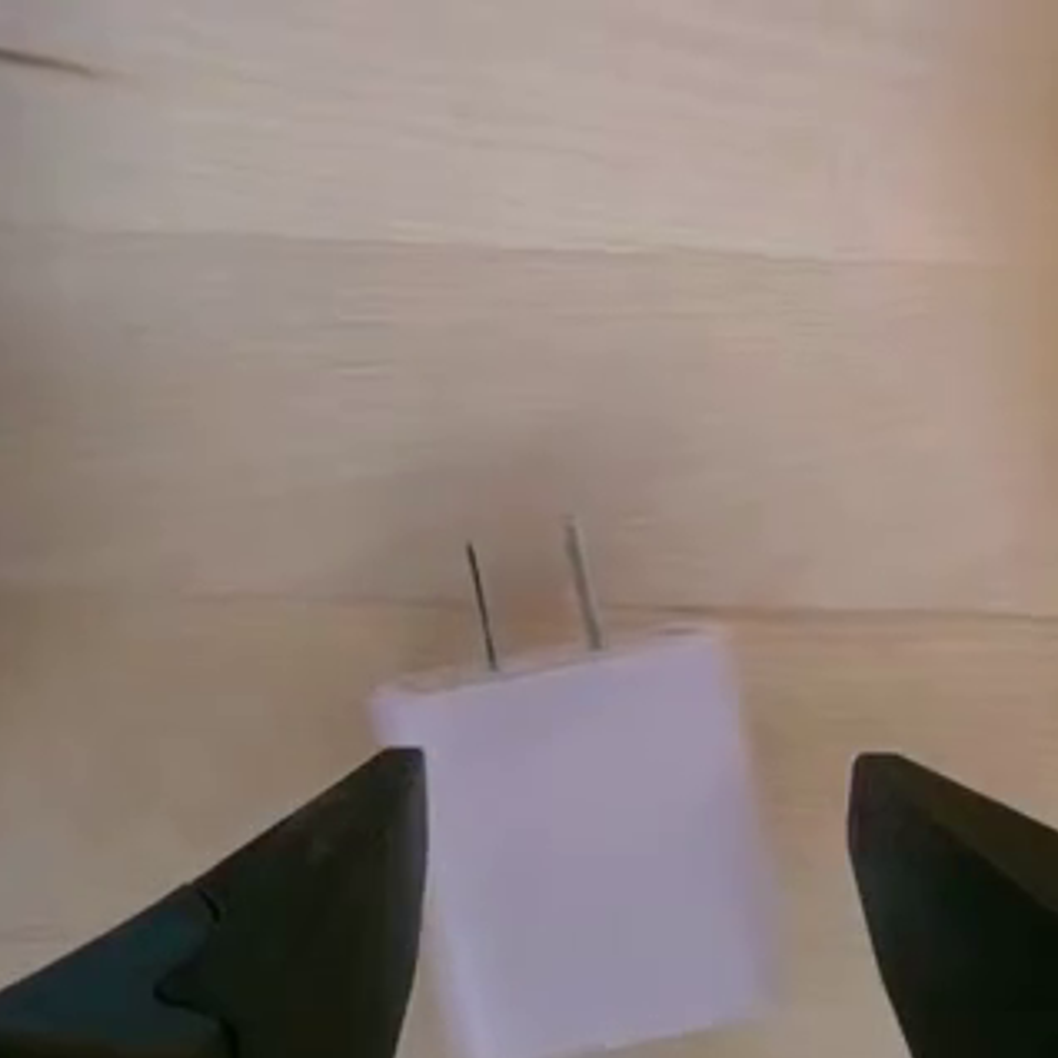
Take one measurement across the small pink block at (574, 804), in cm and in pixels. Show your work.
True size ≈ 4.6 cm
Edges: (547, 656), (620, 1045)
Size in pixels = √((620 − 547)² + (1045 − 656)²) = 396 px
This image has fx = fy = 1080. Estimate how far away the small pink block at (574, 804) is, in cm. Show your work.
Distance from the camera = focal length × true size / size in pixels = 1080 × 4.6 / 396 = 12.5 cm
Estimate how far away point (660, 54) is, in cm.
14.2
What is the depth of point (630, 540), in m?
0.146
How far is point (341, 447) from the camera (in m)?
0.143
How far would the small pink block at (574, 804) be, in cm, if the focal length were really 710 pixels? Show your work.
Distance from the camera = focal length × true size / size in pixels = 710 × 4.6 / 396 = 8.2 cm
